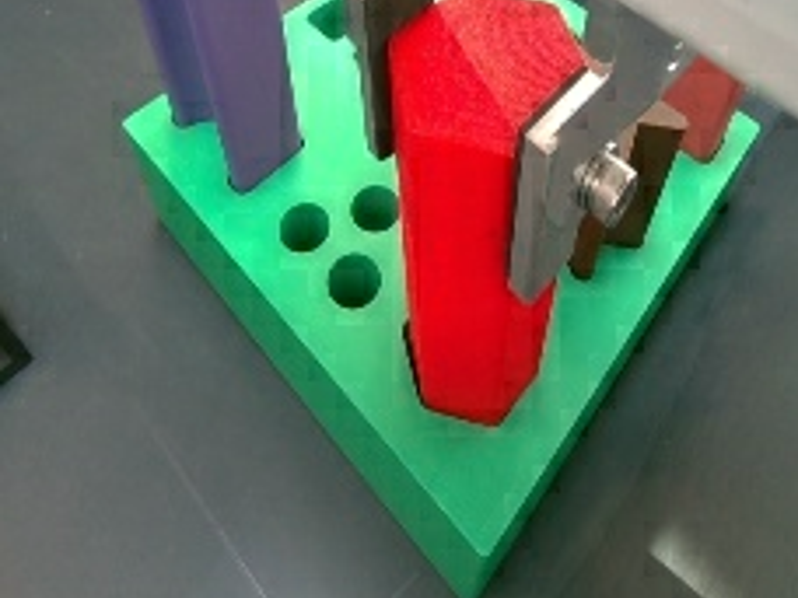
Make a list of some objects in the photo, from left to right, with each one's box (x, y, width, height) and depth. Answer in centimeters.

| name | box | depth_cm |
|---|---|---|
| brown block | [570, 101, 116, 179] | 20.4 |
| dark red block | [662, 56, 84, 105] | 24.9 |

